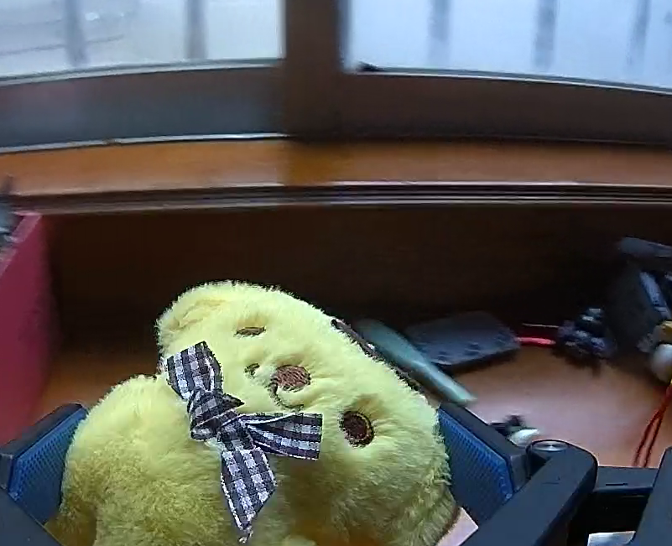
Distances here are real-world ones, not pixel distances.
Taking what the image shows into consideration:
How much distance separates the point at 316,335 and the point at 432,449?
0.038 meters

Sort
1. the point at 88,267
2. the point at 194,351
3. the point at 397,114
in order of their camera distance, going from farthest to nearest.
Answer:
the point at 397,114, the point at 88,267, the point at 194,351

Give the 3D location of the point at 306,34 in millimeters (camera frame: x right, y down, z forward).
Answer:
(-19, -171, 428)

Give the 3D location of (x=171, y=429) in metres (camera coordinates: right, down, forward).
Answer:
(-0.032, 0.031, 0.119)

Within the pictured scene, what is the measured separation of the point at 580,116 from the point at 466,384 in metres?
0.254

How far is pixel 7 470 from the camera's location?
9.9cm

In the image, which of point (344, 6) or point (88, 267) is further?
point (344, 6)

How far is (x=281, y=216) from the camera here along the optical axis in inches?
15.03

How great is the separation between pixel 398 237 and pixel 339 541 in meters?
0.291

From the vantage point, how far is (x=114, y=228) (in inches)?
14.55

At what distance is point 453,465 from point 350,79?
37.2 centimetres

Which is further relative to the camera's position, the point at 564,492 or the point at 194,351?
the point at 194,351

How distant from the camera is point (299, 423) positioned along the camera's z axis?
0.394 feet

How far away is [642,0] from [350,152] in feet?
1.370

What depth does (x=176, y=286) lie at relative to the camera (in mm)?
395

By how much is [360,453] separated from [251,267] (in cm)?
28.3

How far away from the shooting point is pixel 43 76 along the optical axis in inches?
18.05

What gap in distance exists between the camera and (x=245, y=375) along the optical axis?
0.136m

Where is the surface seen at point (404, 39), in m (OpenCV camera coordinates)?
(0.071, -0.227, 0.585)

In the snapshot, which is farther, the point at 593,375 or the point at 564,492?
the point at 593,375

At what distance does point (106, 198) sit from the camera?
1.225 ft

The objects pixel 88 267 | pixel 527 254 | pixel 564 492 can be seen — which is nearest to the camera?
pixel 564 492

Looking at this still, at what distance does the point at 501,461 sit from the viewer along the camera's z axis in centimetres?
10.9
